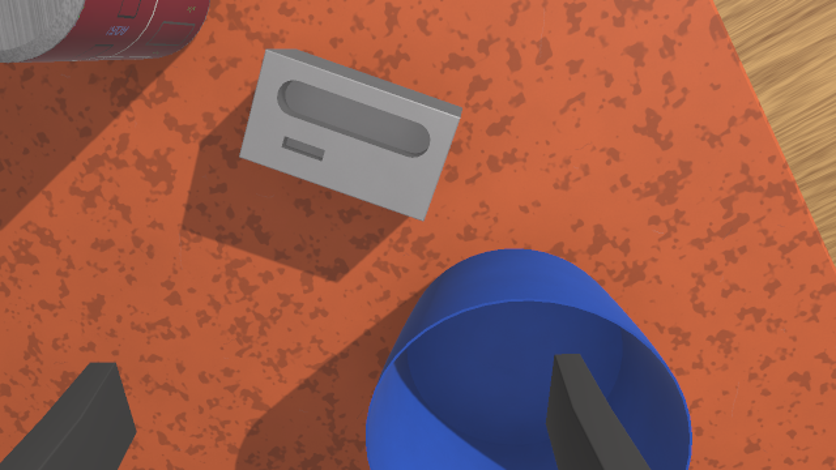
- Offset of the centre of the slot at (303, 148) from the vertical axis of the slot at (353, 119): 2.7cm
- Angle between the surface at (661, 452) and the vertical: 4°
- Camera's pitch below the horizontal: 73°
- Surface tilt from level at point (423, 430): 84°
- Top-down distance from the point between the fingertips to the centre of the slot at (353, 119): 5.1cm
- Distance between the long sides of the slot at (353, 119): 1.6cm
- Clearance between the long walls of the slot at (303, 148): 0.5cm
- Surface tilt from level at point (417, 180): 0°
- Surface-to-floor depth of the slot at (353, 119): 1.2cm
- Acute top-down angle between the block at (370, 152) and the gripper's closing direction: 19°
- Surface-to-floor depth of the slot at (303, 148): 0.7cm
